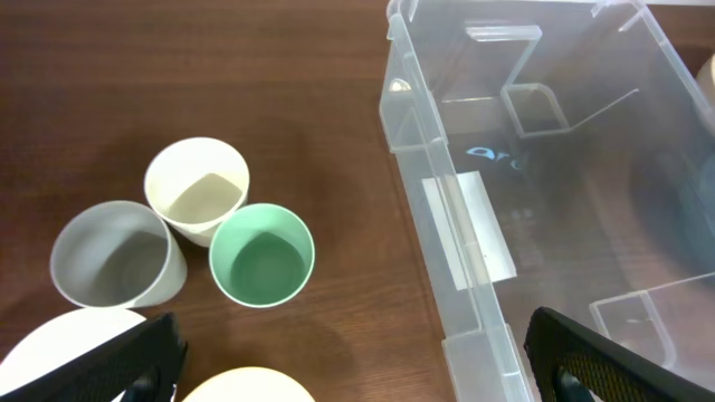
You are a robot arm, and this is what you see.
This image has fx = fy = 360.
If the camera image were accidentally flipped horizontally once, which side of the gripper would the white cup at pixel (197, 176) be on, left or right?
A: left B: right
B: right
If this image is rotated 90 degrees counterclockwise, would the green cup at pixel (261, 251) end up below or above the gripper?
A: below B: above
A: below
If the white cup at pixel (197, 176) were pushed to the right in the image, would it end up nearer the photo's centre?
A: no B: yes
B: yes
